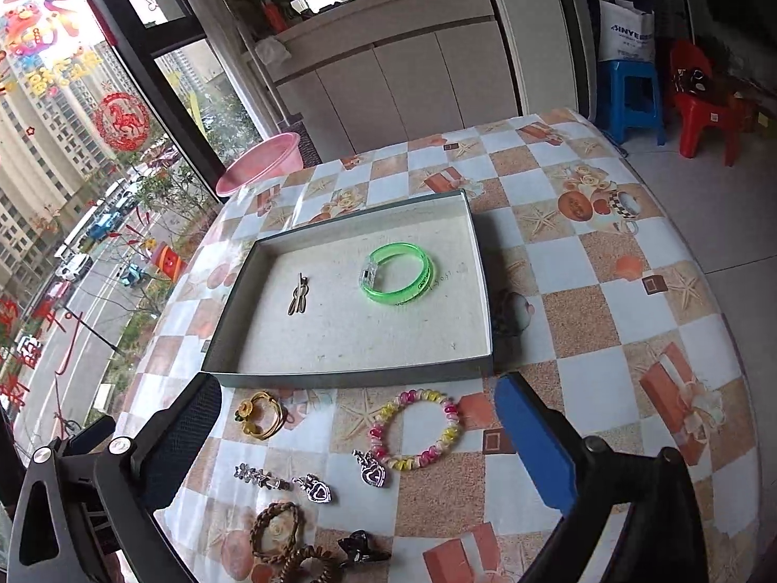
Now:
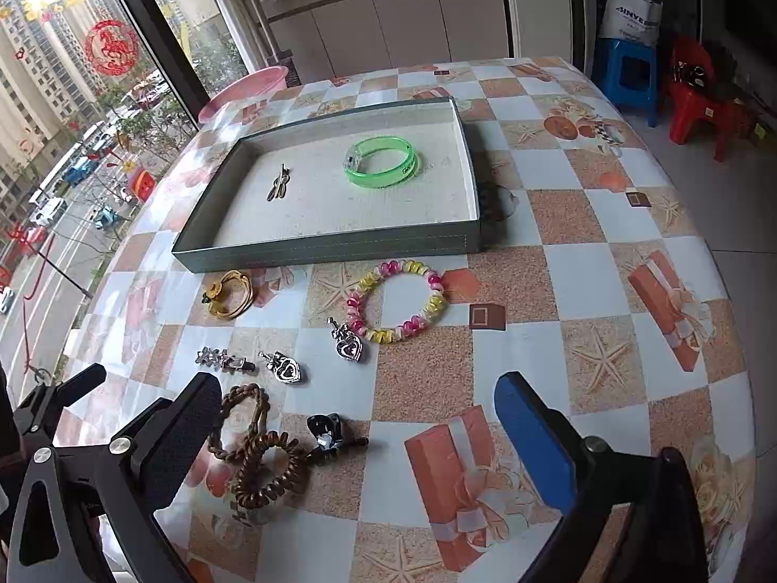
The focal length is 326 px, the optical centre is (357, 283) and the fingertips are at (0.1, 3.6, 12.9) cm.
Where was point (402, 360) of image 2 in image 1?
[421, 484]
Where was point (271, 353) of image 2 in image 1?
[304, 476]
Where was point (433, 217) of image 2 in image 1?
[450, 344]
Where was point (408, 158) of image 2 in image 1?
[423, 271]
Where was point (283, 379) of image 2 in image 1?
[316, 499]
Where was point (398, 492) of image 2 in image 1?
out of view
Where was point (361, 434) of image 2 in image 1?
[385, 548]
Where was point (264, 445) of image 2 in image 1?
[302, 556]
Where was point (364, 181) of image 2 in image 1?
[380, 299]
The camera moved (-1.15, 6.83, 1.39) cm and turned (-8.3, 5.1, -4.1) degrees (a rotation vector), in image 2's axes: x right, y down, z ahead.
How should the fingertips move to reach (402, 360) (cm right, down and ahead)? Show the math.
In image 1: (421, 484)
Lens distortion: too large to triangulate
Depth by eye ≈ 21.2 cm
Right of the camera ≈ 3.1 cm
Down from the camera ≈ 5.1 cm
From the fingertips = (right, down, depth) − fingertips = (3.1, 5.1, 21.2) − (0.1, 3.6, 12.9) = (3.0, 1.5, 8.3) cm
Between the fingers? no
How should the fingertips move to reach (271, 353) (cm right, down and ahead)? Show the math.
In image 1: (304, 476)
Lens distortion: too large to triangulate
Depth by eye ≈ 24.1 cm
Right of the camera ≈ -6.6 cm
Down from the camera ≈ 5.4 cm
From the fingertips = (right, down, depth) − fingertips = (-6.6, 5.4, 24.1) − (0.1, 3.6, 12.9) = (-6.7, 1.8, 11.2) cm
Between the fingers? no
